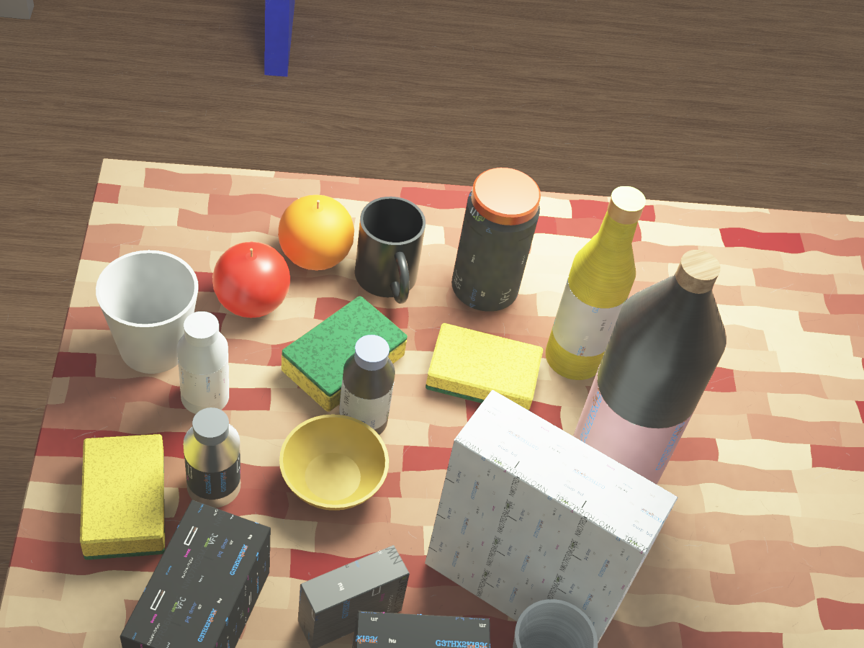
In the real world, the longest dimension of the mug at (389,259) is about 10 centimetres.
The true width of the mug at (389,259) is 6 centimetres.
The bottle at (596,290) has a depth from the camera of 111 centimetres.
